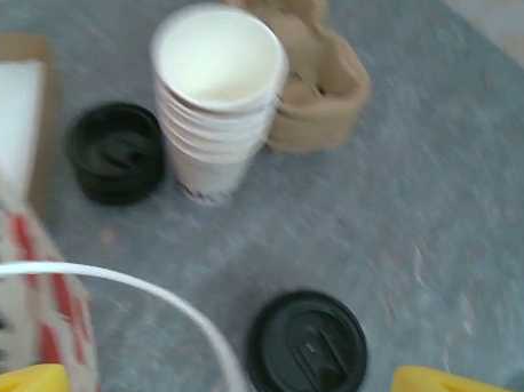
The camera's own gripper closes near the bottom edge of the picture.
**How far do the arm's fingertips sit from the bag handle at [161, 287]? Use cm. No need to be exact. Leave out the unit.**
33

**Is the gripper more to the left than the takeout coffee at [307, 352] is? Reply YES or NO.**
YES.

**Tool tip moves 23cm along its heading. Still short of the takeout coffee at [307, 352] afterwards? Reply YES or NO.**
NO.

